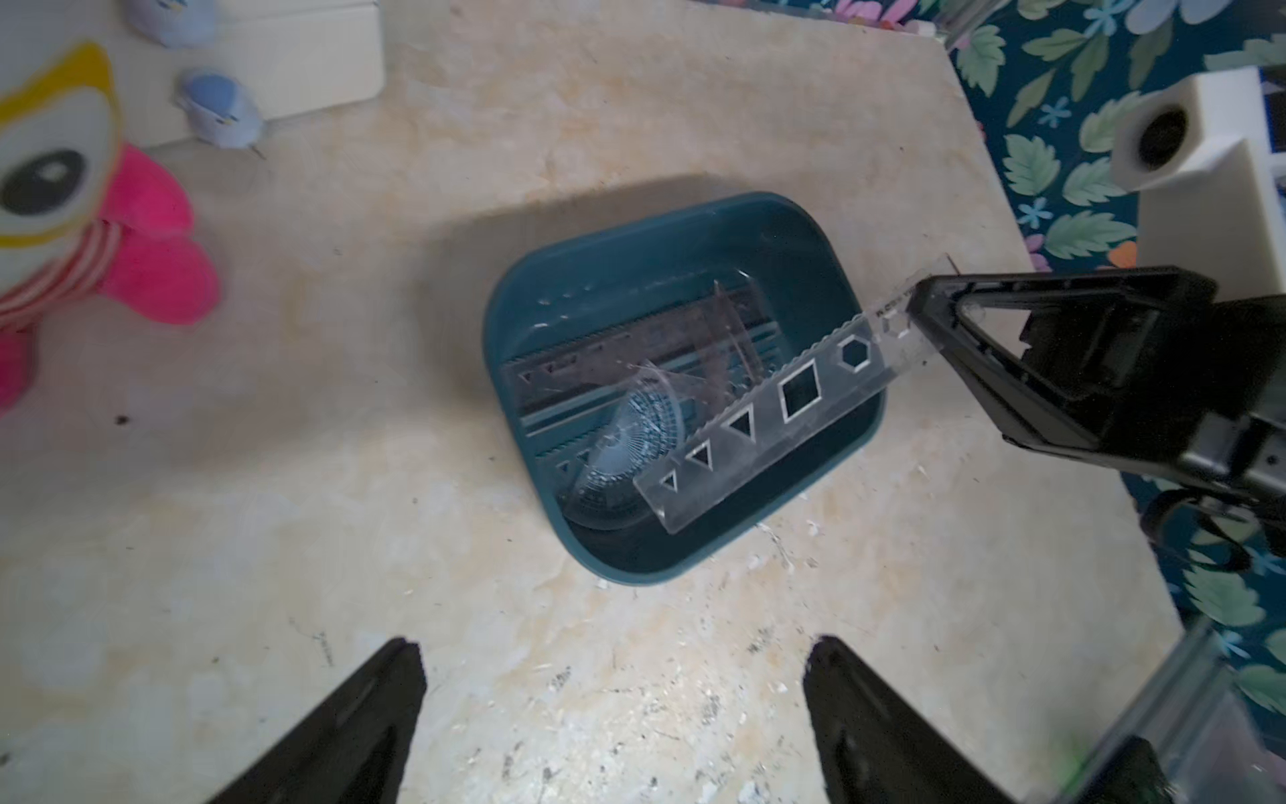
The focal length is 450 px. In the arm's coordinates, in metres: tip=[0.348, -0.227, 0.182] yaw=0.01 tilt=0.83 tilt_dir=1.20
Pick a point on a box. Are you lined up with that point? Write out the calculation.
Box: pixel (648, 242)
Going straight down, the gripper lands at: (506, 589)
Error right in the image: about 0.062 m
Error up in the image: about 0.184 m
Image right, in the arm's axes = (cos(yaw), sin(yaw)) = (cos(0.01), sin(0.01)) = (1.000, 0.010)
Image up, in the arm's axes = (-sin(yaw), cos(yaw)) = (-0.010, 1.000)
Move = error right * image right + error up * image up = 0.062 * (1.000, 0.010) + 0.184 * (-0.010, 1.000) = (0.060, 0.185) m
Goal = tip + move = (0.348, -0.227) + (0.060, 0.185) = (0.408, -0.042) m
Distance to move = sqrt(0.060^2 + 0.185^2) = 0.194 m
Lined up (within 0.02 m)? 0.194 >= 0.02, so no
